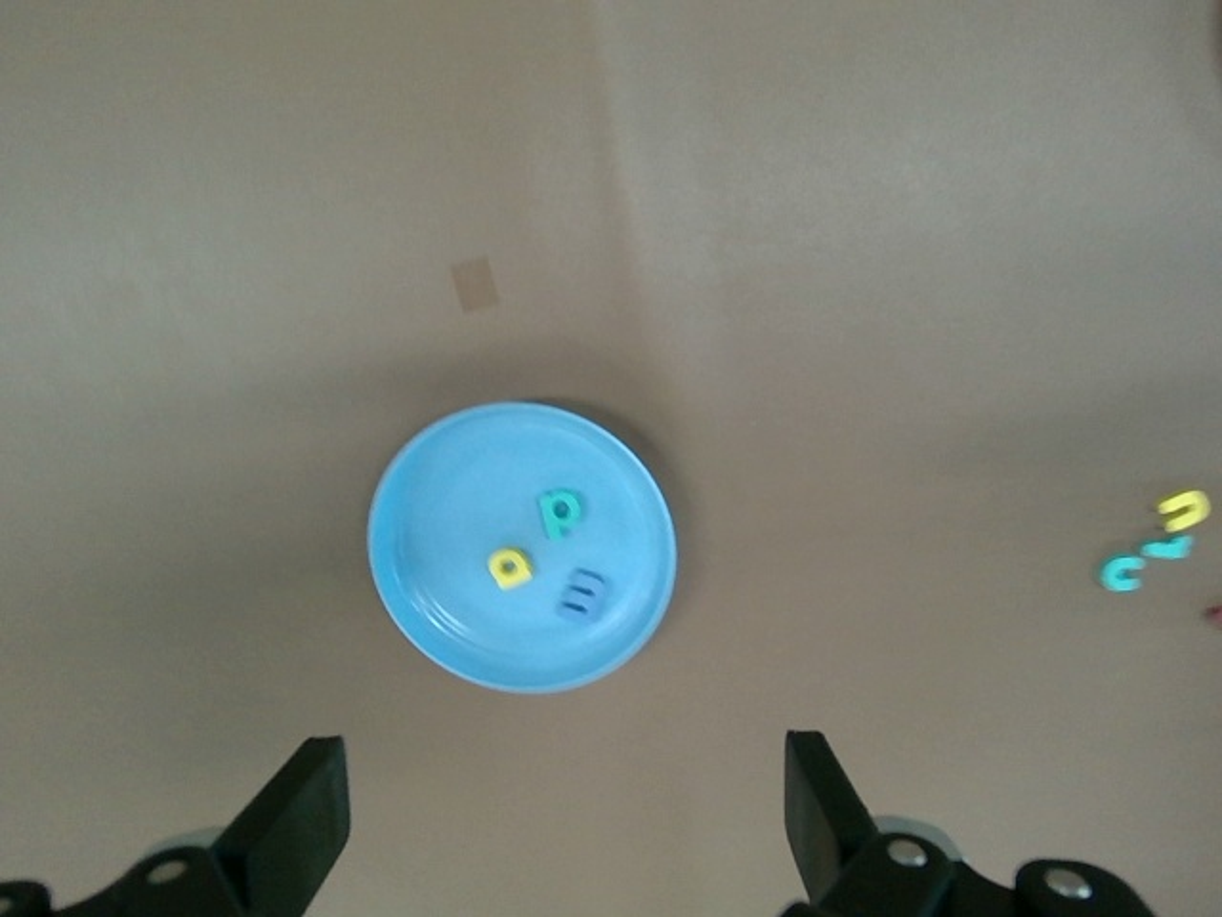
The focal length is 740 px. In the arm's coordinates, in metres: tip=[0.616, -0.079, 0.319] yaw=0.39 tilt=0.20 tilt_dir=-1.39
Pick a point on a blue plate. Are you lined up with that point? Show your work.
Blue plate: pixel (527, 482)
Going straight down, the gripper lands at: (620, 420)
Gap right in the image ≈ -0.060 m
Gap up in the image ≈ -0.039 m
Image right, in the arm's axes = (cos(yaw), sin(yaw)) = (cos(0.39), sin(0.39)) = (0.925, 0.380)
Image up, in the arm's axes = (-sin(yaw), cos(yaw)) = (-0.380, 0.925)
Move = gap right × image right + gap up × image up = -0.060 × (0.925, 0.380) + (-0.039) × (-0.380, 0.925) = (-0.041, -0.059) m
Goal = tip + move = (0.616, -0.079) + (-0.041, -0.059) = (0.575, -0.138) m
Distance to move = √((-0.041)² + (-0.059)²) = 0.072 m
Lined up (within 0.02 m)? 0.072 ≥ 0.02, so no
